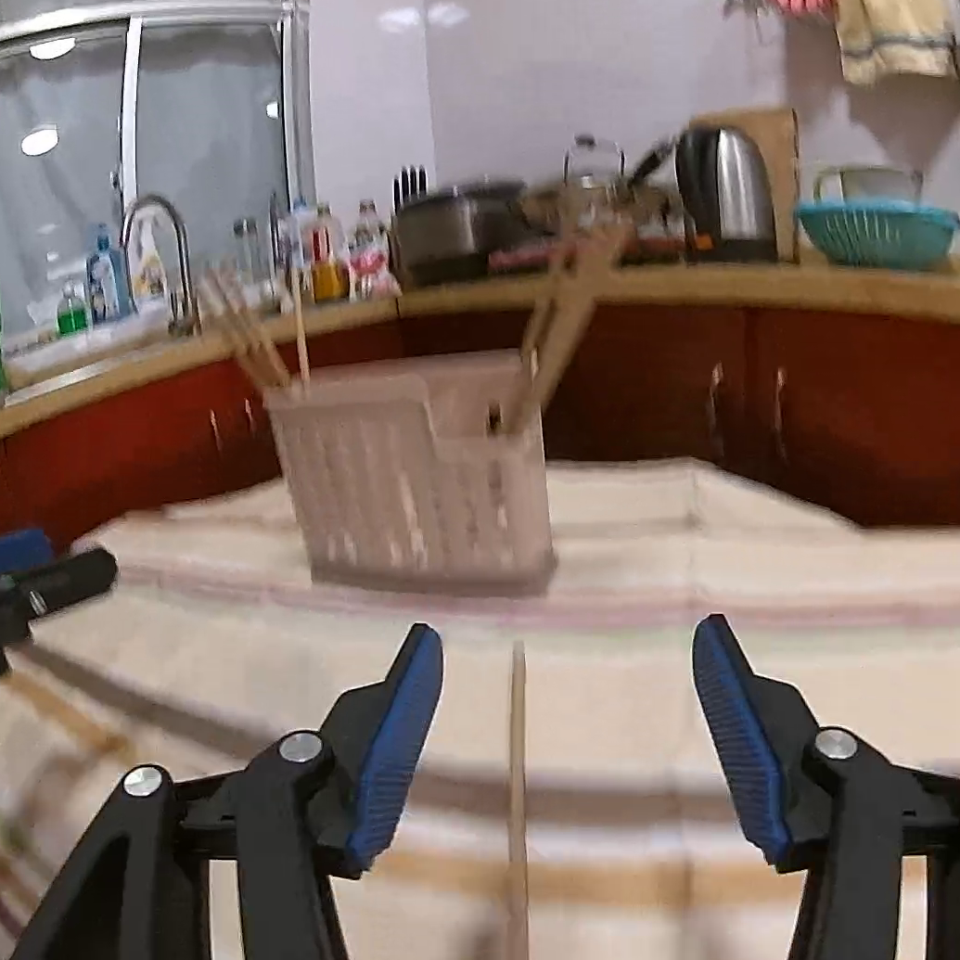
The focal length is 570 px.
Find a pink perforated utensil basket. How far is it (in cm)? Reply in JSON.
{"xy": [405, 492], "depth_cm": 34.2}
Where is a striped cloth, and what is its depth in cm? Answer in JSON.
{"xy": [952, 647], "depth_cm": 26.5}
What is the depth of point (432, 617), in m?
0.354
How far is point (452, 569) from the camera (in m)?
0.360
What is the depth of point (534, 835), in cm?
20.1
